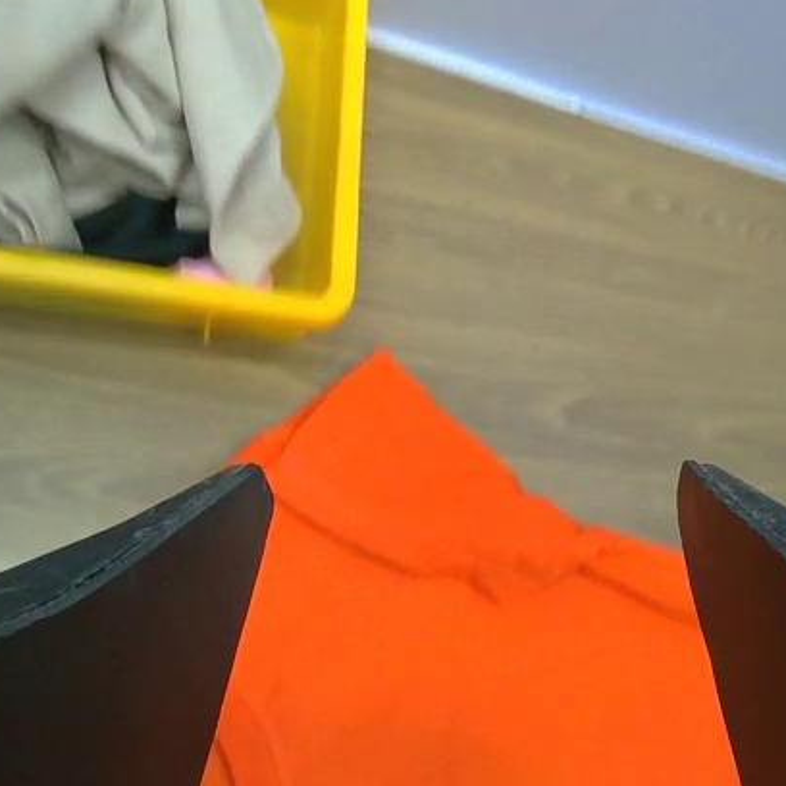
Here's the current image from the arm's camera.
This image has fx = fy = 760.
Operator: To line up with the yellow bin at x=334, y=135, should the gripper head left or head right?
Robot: Left.
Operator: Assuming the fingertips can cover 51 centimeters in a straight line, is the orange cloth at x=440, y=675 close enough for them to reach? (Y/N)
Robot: Y.
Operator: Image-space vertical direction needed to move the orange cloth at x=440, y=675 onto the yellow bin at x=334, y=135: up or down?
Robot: Up.
